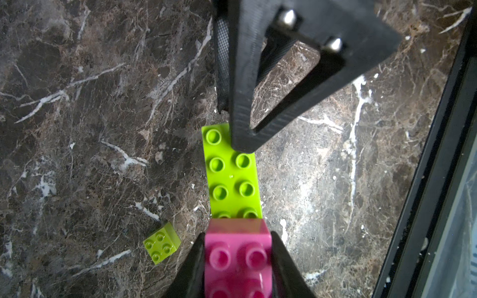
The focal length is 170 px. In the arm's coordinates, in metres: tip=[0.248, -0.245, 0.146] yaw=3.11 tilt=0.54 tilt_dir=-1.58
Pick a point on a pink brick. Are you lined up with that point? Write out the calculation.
Pink brick: pixel (237, 276)
Going straight down, the gripper lands at: (234, 239)
Offset right in the picture ~ 0.001 m
Offset up in the picture ~ -0.003 m
Picture right, in the arm's axes = (cos(yaw), sin(yaw)) = (cos(3.11), sin(3.11)) = (-1.000, 0.032)
Picture up, in the arm's axes = (-sin(yaw), cos(yaw)) = (-0.032, -1.000)
Move = offset right * picture right + offset up * picture up = 0.001 * (-1.000, 0.032) + (-0.003) * (-0.032, -1.000) = (-0.001, 0.003) m
New position = tip + move = (0.248, -0.245) + (-0.001, 0.003) = (0.247, -0.242) m
Length of the move = sqrt((-0.001)**2 + 0.003**2) = 0.003 m
Lined up (within 0.02 m)? 0.003 < 0.02, so yes
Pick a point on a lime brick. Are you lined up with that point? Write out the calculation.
Lime brick: pixel (232, 180)
Going straight down, the gripper lands at: (234, 239)
Offset right in the picture ~ -0.002 m
Offset up in the picture ~ 0.031 m
Picture right, in the arm's axes = (cos(yaw), sin(yaw)) = (cos(3.11), sin(3.11)) = (-1.000, 0.032)
Picture up, in the arm's axes = (-sin(yaw), cos(yaw)) = (-0.032, -1.000)
Move = offset right * picture right + offset up * picture up = -0.002 * (-1.000, 0.032) + 0.031 * (-0.032, -1.000) = (0.001, -0.031) m
New position = tip + move = (0.248, -0.245) + (0.001, -0.031) = (0.249, -0.276) m
Length of the move = sqrt(0.001**2 + (-0.031)**2) = 0.031 m
Lined up (within 0.02 m)? 0.031 >= 0.02, so no
